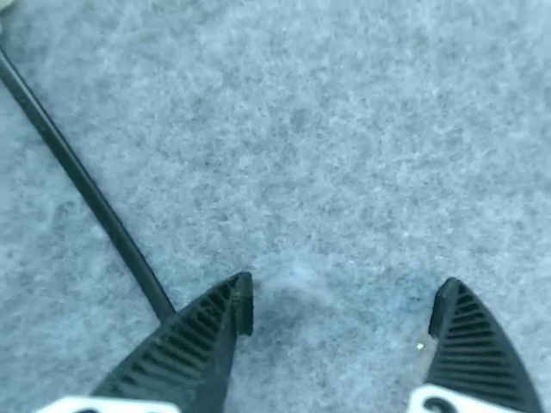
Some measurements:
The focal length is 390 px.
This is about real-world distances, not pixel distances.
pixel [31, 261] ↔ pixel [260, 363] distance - 77 millimeters.
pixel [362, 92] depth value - 119 millimeters.
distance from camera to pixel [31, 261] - 120 millimeters.
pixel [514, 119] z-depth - 120 millimeters.
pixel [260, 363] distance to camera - 121 millimeters.
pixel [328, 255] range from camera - 120 millimeters.
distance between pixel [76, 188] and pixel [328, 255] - 80 millimeters.
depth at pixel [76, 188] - 119 millimeters.
